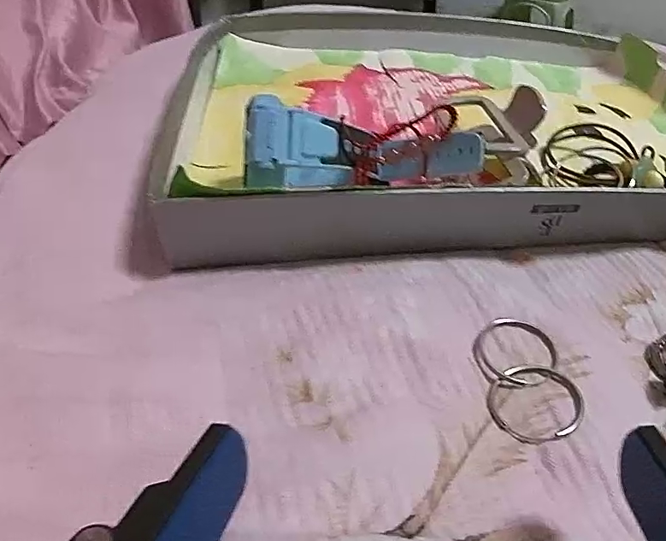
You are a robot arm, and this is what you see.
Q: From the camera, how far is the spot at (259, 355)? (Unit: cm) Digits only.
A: 16.8
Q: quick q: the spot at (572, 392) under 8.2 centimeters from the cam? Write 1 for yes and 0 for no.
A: 0
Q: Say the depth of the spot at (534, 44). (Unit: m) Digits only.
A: 0.397
